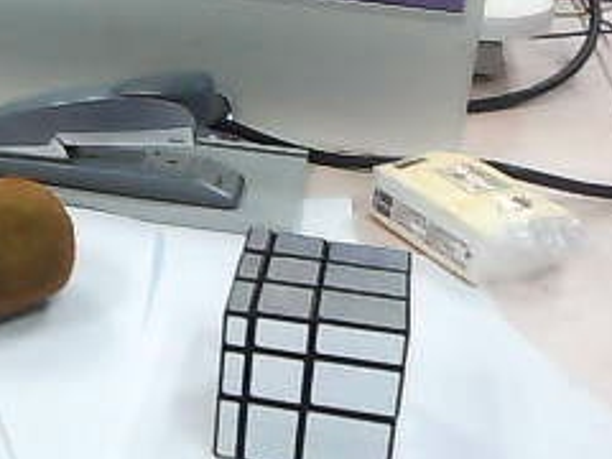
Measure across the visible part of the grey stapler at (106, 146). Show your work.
Physical span: about 5.1 cm
Edges: (101, 190), (115, 84)
Span in pixels = sqrt((115 - 101)^2 + (190 - 84)^2) = 107 px
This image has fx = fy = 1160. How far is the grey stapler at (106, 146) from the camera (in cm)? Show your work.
Depth = focal length * physical span / span in pixels = 1160 * 5.1 / 107 = 55.3 cm
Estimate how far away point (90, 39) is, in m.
0.625
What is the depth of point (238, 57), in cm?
61.1
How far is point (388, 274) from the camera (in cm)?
38.6
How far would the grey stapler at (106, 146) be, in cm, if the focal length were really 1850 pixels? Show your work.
Depth = focal length * physical span / span in pixels = 1850 * 5.1 / 107 = 88.2 cm
